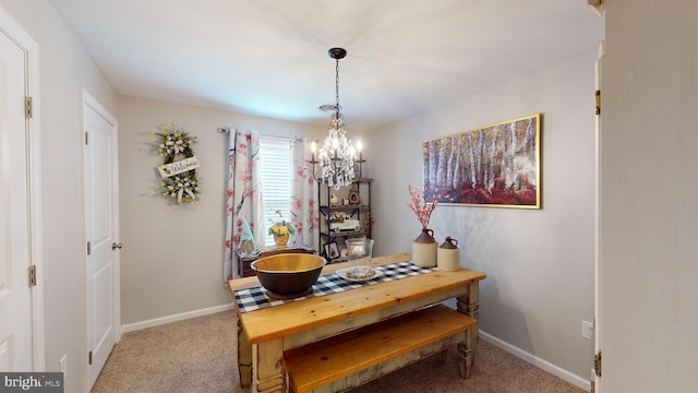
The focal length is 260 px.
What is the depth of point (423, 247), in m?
2.193
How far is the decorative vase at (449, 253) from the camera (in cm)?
207.8
